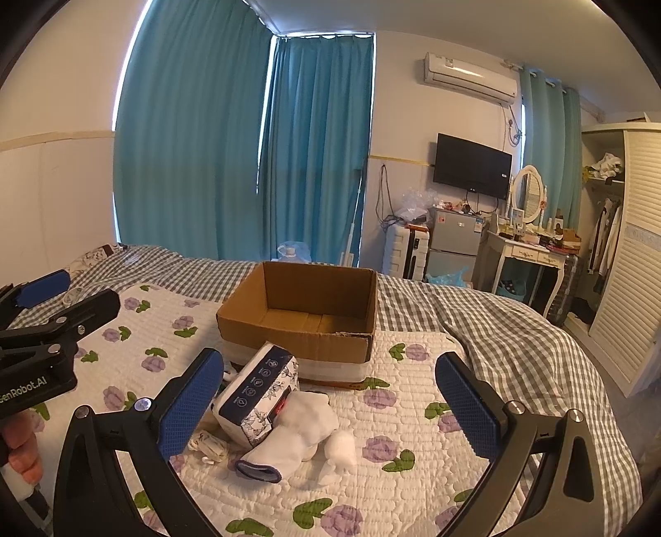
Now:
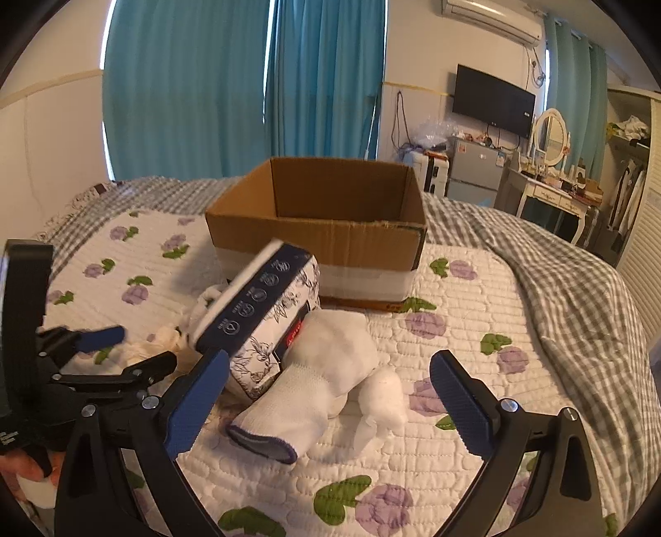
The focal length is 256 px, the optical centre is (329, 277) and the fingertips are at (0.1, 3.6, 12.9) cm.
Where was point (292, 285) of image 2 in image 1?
[279, 376]
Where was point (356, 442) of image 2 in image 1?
[321, 476]
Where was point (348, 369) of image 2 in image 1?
[315, 430]
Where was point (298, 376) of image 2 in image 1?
[283, 432]
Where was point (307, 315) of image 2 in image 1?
[289, 395]
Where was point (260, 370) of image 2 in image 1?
[259, 428]
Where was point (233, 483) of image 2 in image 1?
[237, 502]
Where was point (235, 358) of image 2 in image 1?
[244, 420]
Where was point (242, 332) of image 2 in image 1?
[248, 405]
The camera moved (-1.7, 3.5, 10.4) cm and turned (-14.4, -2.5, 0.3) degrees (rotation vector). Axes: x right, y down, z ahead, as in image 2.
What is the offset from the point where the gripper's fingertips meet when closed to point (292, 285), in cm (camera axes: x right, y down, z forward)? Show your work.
In image 1: (279, 376)
Lens distortion: too large to triangulate
Estimated depth ≈ 18.0 cm
Right of the camera = (x − centre x) × depth ÷ focal length = (292 − 329) × 18.0 ÷ 256 = -2.6 cm
Down from the camera = (y − centre y) × depth ÷ focal length = (285 − 277) × 18.0 ÷ 256 = 0.6 cm
From the fingertips = (right, down, depth) − fingertips = (-2.6, 0.6, 18.0) − (0.1, 3.6, 12.9) = (-2.7, -3.0, 5.1) cm
Between the fingers? no
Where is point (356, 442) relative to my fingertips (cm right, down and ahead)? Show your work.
In image 1: (321, 476)
Lens distortion: too large to triangulate
Estimated depth ≈ 16.6 cm
Right of the camera ≈ 2.0 cm
Down from the camera ≈ 12.7 cm
From the fingertips = (right, down, depth) − fingertips = (2.0, 12.7, 16.6) − (0.1, 3.6, 12.9) = (1.9, 9.1, 3.7) cm
Between the fingers? no
